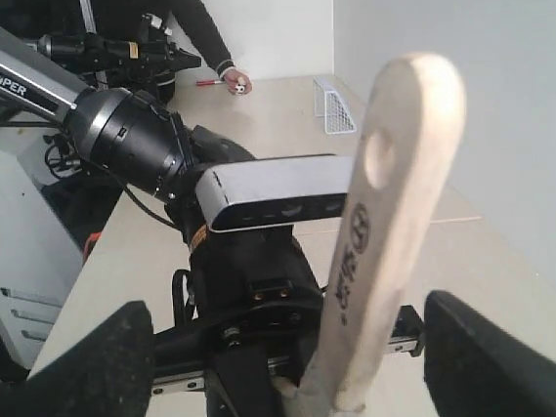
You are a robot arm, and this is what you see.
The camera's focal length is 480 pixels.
Between the spot at pixel x=223, y=302 and the spot at pixel x=75, y=322, the lens is nearest to the spot at pixel x=223, y=302.
Out of the spot at pixel x=309, y=346 and the spot at pixel x=61, y=234, closest to the camera is the spot at pixel x=309, y=346.
The vector from the spot at pixel x=238, y=283 to the spot at pixel x=223, y=302 has a length of 0.4 inches.
From the viewpoint of this photo, the spot at pixel x=19, y=335 is 58.7 inches away.
Ranking the spot at pixel x=238, y=283 and the spot at pixel x=527, y=368 by depth, the farther comes out as the spot at pixel x=238, y=283.
Taking depth into account, the spot at pixel x=19, y=335 and the spot at pixel x=61, y=234 are 14.7 inches apart.
distance from the spot at pixel x=75, y=322 to the spot at pixel x=527, y=368 is roughly 27.8 inches
